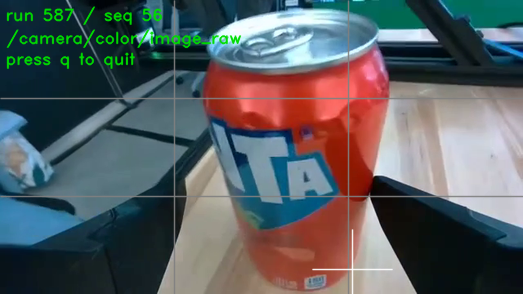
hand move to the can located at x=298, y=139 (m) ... right: 0.001, up: 0.029 and back: 0.020
